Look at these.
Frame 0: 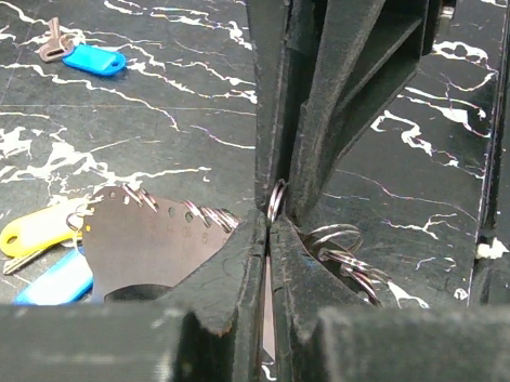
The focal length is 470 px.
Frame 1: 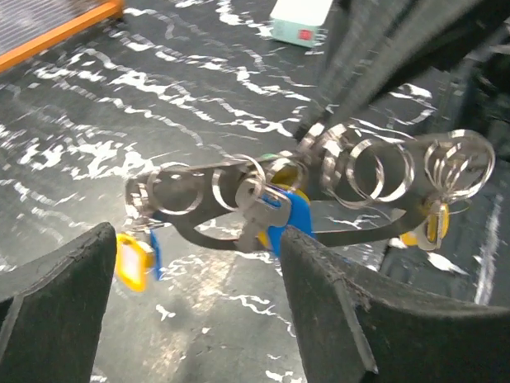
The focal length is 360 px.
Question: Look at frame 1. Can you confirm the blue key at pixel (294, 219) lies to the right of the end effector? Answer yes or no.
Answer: Yes.

